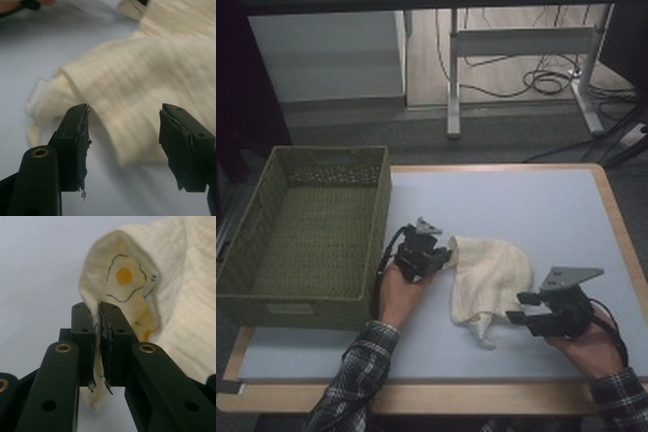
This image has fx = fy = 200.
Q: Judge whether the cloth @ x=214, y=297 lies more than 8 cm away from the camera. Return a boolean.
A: True
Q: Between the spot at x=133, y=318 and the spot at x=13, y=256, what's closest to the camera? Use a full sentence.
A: Between the spot at x=133, y=318 and the spot at x=13, y=256, the one that comes first in depth is the spot at x=133, y=318.
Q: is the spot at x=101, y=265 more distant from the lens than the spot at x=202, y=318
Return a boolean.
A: False
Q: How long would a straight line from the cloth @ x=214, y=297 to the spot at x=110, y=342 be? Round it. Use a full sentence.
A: The distance from the cloth @ x=214, y=297 to the spot at x=110, y=342 is 13 cm.
